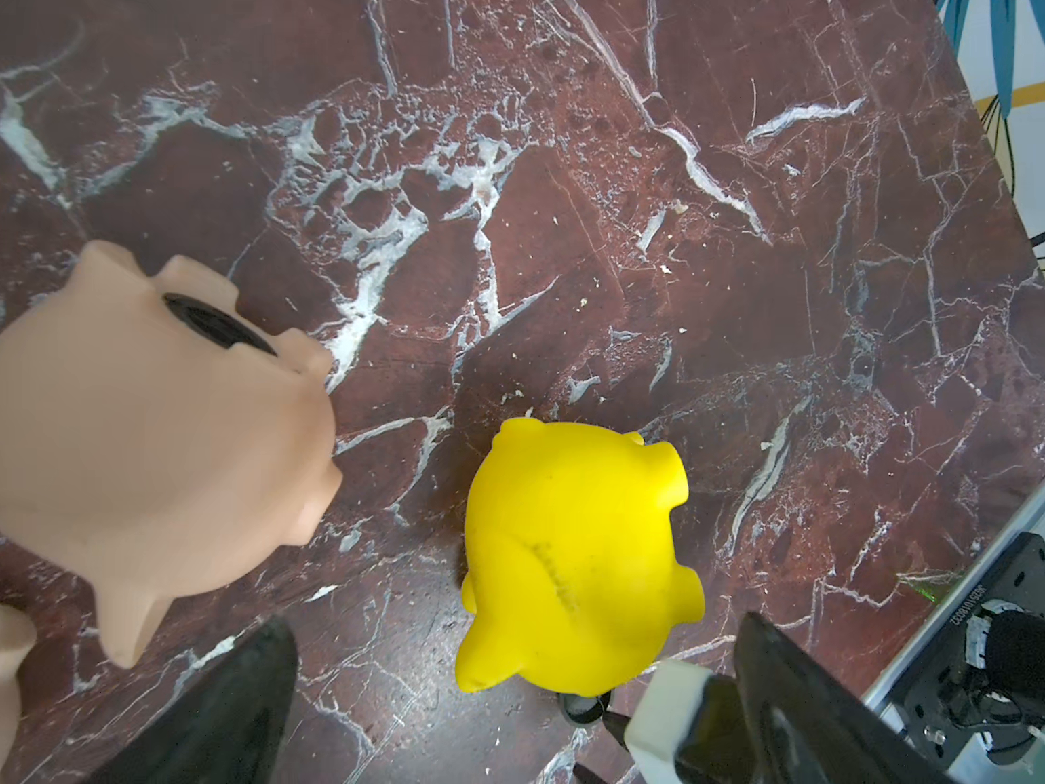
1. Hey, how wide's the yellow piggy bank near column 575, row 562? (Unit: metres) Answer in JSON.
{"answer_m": 0.097}
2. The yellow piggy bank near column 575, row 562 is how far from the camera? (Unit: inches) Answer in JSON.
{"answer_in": 7.1}
